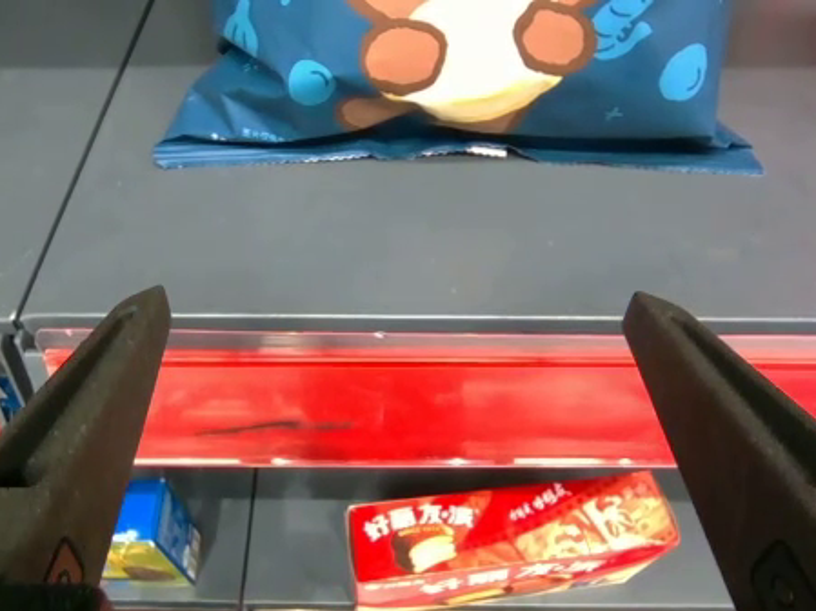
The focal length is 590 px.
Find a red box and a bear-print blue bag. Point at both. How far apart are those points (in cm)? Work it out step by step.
Red box: at (460, 548), depth ≈ 42.9 cm
Bear-print blue bag: at (553, 80), depth ≈ 17.9 cm
Gap across the image ≈ 23.6 cm
Depth gap = 42.9 − 17.9 = 25.0 cm
Straight-line distance = √(gap across the image² + depth gap²) = √(23.6² + 25.0²) = 34.4 cm
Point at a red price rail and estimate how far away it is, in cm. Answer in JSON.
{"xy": [271, 399], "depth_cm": 17.7}
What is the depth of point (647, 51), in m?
0.17
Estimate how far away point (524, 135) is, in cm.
21.4
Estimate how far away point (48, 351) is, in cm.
17.3
